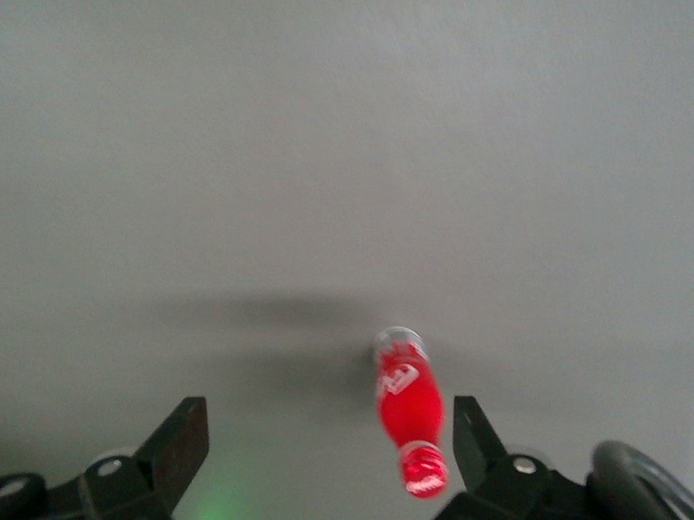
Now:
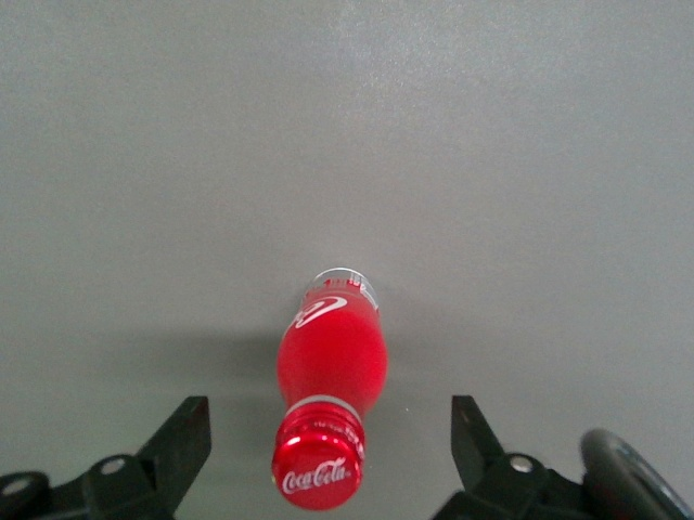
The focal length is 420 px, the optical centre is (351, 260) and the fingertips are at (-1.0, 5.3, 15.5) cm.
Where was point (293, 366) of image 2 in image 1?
[396, 422]
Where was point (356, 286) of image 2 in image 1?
[414, 348]
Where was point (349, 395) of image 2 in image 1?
[430, 437]
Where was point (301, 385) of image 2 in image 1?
[404, 434]
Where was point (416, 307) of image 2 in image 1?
[454, 351]
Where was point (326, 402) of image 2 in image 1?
[422, 445]
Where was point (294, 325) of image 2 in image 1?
[386, 389]
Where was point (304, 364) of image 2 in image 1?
[403, 421]
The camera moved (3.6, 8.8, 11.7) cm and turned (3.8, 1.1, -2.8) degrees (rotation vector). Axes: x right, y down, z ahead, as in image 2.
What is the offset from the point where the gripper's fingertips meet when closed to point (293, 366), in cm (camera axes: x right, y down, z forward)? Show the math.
Match in image 1: (396, 422)
Lens distortion: small
With the camera's turn undone = (396, 422) rotated by (-3.8, -1.1, 2.8) degrees = (380, 456)
Disparity in y = 456 - 366 = 90 px
Pixels from centre = 456 - 260 = 196 px
Depth = (focal length * move down - pixels from centre * move ahead) / disparity = (420 * 8.8 - 196 * 11.7) / 90 = (3696 - 2293.2) / 90 = 1402.8 / 90 = 15.6 cm
Right of the camera = (x - centre x) * depth / focal length = (293 - 351) * 15.6 / 420 = -2.2 cm
Down from the camera = (y - centre y) * depth / focal length = (366 - 260) * 15.6 / 420 = 3.9 cm
From the fingertips = (right, down, depth) - fingertips = (-2.2, 3.9, 15.6) - (-1.0, 5.3, 15.5) = (-1.2, -1.4, 0.1) cm
Is that point where the fingertips would close? maybe
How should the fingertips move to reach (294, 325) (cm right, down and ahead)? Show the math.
Match in image 1: (386, 389)
Lens distortion: small
With the camera's turn undone = (386, 389) rotated by (-3.8, -1.1, 2.8) degrees = (371, 421)
Disparity in y = 421 - 325 = 96 px
Pixels from centre = 421 - 260 = 161 px
Depth = (focal length * move down - pixels from centre * move ahead) / disparity = (420 * 8.8 - 161 * 11.7) / 96 = (3696 - 1883.7) / 96 = 1812.3 / 96 = 18.9 cm
Right of the camera = (x - centre x) * depth / focal length = (294 - 351) * 18.9 / 420 = -2.6 cm
Down from the camera = (y - centre y) * depth / focal length = (325 - 260) * 18.9 / 420 = 2.9 cm
From the fingertips = (right, down, depth) - fingertips = (-2.6, 2.9, 18.9) - (-1.0, 5.3, 15.5) = (-1.6, -2.4, 3.4) cm
Is that point where the fingertips would close? no
